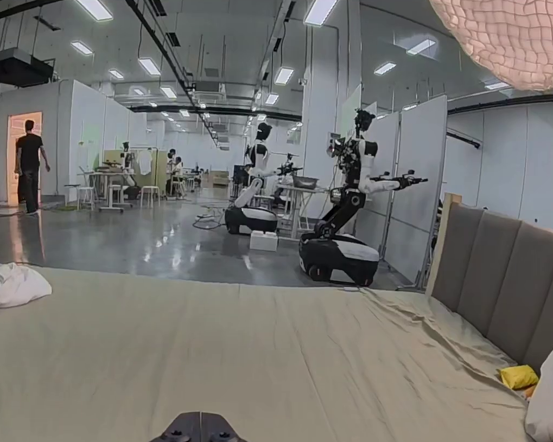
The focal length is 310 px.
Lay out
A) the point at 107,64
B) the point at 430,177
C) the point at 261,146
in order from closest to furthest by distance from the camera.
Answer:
the point at 430,177
the point at 261,146
the point at 107,64

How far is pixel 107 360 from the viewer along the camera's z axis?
442mm

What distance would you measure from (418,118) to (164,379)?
324.8cm

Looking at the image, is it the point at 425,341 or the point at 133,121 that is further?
the point at 133,121

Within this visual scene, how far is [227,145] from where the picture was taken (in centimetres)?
704.2

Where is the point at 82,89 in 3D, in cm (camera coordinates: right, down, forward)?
(-414.7, -324.3, 573.9)

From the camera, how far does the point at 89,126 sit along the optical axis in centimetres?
607.0

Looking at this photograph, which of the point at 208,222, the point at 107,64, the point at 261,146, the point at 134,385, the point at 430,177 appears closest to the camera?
the point at 134,385

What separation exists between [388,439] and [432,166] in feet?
8.814

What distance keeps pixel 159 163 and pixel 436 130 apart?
5.575 metres

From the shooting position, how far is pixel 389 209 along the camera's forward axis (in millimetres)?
3477

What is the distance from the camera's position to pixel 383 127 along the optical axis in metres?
3.718

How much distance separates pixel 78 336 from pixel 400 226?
10.506 feet

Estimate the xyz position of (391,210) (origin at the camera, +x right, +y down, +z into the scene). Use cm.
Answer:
(131.8, -15.9, 343.8)

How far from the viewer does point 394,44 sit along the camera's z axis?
6256 millimetres

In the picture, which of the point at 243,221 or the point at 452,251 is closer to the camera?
the point at 452,251

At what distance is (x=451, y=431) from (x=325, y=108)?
6.008 m

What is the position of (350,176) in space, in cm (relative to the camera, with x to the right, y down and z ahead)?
(65.3, -39.6, 267.6)

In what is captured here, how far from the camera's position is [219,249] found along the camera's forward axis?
3.352 m

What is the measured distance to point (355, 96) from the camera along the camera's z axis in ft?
12.533

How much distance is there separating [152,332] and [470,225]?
39.10 inches

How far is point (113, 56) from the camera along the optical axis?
6.123 metres
